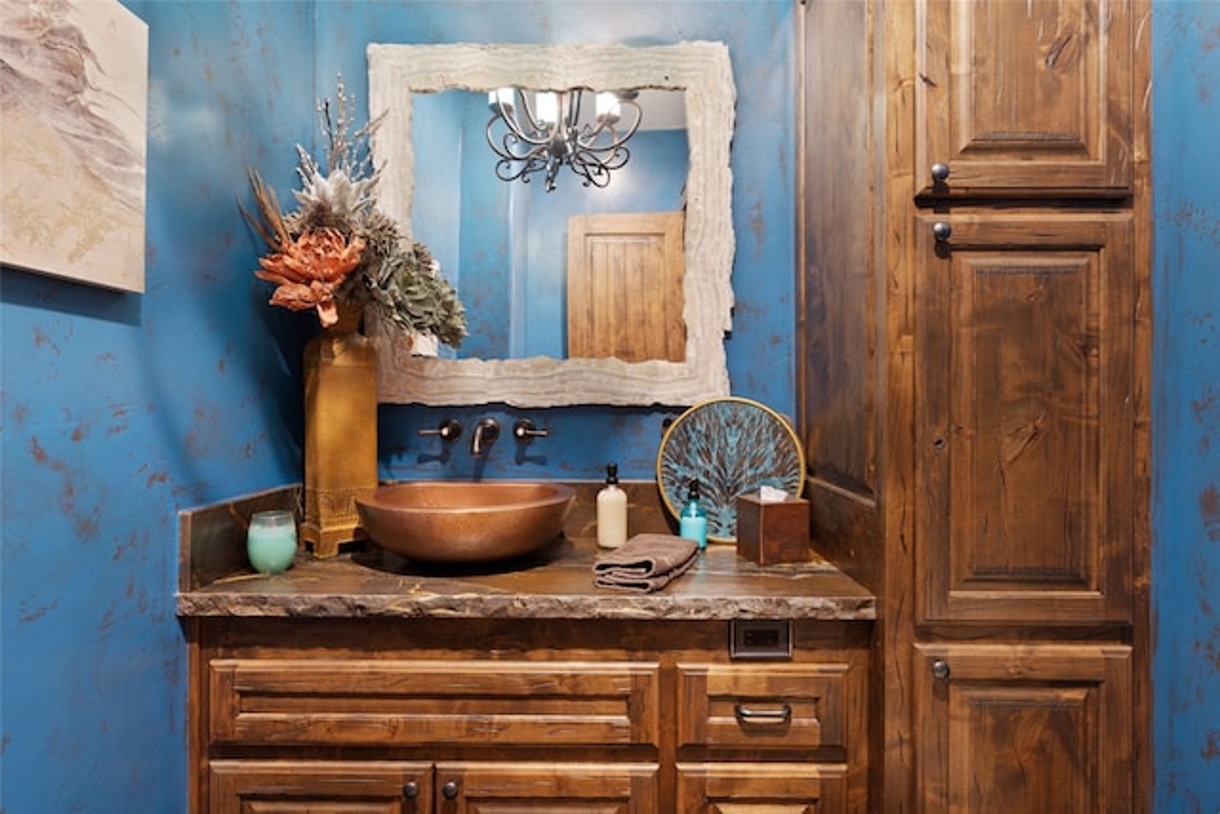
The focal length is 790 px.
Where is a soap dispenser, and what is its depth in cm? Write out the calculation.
Position in the image: (610, 511)
Edges: (610, 548), (612, 464)
Apparent size = sqrt((612 - 610)^2 + (548 - 464)^2) = 84 px
Real size ≈ 16.9 cm
Distance from the camera = focal length * real size / apparent size = 790 * 16.9 / 84 = 158.9 cm
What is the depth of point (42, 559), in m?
1.028
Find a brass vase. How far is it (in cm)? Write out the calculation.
Position in the image: (338, 431)
Edges: (330, 555), (347, 307)
Apparent size = sqrt((347 - 330)^2 + (555 - 307)^2) = 249 px
Real size ≈ 48.0 cm
Distance from the camera = focal length * real size / apparent size = 790 * 48.0 / 249 = 152.3 cm
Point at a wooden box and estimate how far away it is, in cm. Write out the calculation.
Position in the image: (772, 530)
Edges: (738, 519), (809, 542)
Apparent size = sqrt((809 - 738)^2 + (542 - 519)^2) = 75 px
Real size ≈ 13.6 cm
Distance from the camera = focal length * real size / apparent size = 790 * 13.6 / 75 = 143.3 cm
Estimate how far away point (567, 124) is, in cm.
170.9
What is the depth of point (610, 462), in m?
1.730
